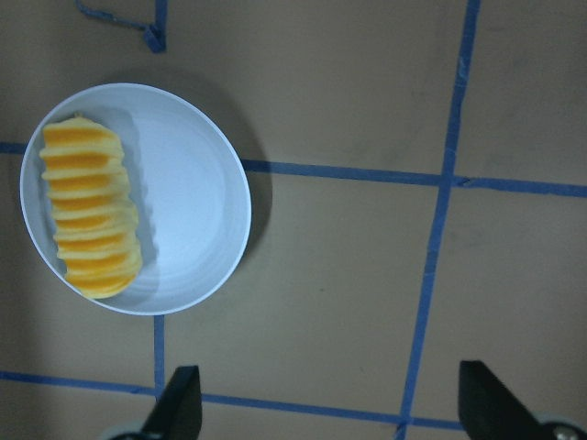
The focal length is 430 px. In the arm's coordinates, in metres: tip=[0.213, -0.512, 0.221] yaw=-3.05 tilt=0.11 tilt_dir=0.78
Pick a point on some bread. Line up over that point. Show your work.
Bread: pixel (94, 215)
Where the gripper would land: (329, 240)
Gap right in the picture ≈ -0.190 m
Gap up in the picture ≈ 0.031 m
Picture right, in the arm's axes = (cos(yaw), sin(yaw)) = (cos(-3.05), sin(-3.05)) = (-0.996, -0.091)
Picture up, in the arm's axes = (-sin(yaw), cos(yaw)) = (0.091, -0.996)
Move = gap right × picture right + gap up × picture up = -0.190 × (-0.996, -0.091) + 0.031 × (0.091, -0.996) = (0.192, -0.014) m
New position = tip + move = (0.213, -0.512) + (0.192, -0.014) = (0.405, -0.526) m
Length of the move = √(0.192² + (-0.014)²) = 0.193 m
Already lined up (within 0.02 m)? 0.193 ≥ 0.02, so no
